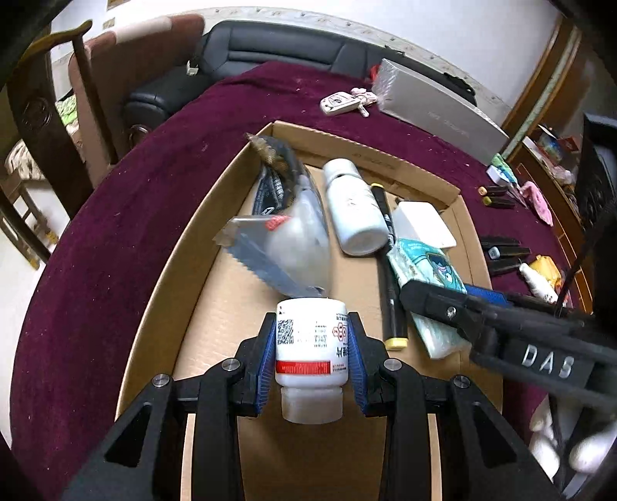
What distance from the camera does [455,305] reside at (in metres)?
0.095

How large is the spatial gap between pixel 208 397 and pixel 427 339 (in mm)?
114

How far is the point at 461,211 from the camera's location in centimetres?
19.8

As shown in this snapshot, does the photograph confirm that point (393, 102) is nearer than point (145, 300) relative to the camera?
No

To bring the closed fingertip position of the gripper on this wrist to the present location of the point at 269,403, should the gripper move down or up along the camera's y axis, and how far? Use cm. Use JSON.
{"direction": "down", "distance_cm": 4.0}

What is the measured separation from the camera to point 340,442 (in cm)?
10.1

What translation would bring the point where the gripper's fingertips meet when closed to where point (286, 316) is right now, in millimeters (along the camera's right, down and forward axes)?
(-10, -10, -28)

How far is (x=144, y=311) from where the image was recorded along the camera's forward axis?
0.110 m

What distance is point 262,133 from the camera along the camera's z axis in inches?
6.87

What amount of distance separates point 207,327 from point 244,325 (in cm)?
2.1

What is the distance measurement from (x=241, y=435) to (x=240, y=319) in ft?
0.214

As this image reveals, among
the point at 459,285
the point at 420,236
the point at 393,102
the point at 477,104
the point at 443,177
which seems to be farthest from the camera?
the point at 477,104

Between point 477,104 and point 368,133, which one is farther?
point 477,104

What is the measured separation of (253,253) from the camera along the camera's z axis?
97mm

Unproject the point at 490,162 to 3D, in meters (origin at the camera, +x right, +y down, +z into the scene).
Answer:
(0.413, -0.223, 0.387)

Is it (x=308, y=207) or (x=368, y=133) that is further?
(x=368, y=133)

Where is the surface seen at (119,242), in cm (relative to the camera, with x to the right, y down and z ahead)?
(-13.1, -1.3, 12.5)

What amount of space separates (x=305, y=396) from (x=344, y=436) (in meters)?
0.047

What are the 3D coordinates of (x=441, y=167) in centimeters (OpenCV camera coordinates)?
(20.7, -14.5, 30.8)

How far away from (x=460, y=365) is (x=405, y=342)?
0.071 metres

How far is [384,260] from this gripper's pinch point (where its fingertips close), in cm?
6.8

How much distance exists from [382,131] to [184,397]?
38.7cm

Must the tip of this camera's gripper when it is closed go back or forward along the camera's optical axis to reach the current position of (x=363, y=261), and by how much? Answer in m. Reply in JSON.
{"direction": "forward", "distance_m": 0.036}

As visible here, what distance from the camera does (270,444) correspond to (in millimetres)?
93

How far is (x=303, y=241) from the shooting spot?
0.351 ft

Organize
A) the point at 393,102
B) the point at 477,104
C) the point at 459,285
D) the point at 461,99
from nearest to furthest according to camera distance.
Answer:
the point at 459,285
the point at 393,102
the point at 461,99
the point at 477,104

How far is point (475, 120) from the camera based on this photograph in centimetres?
31.9
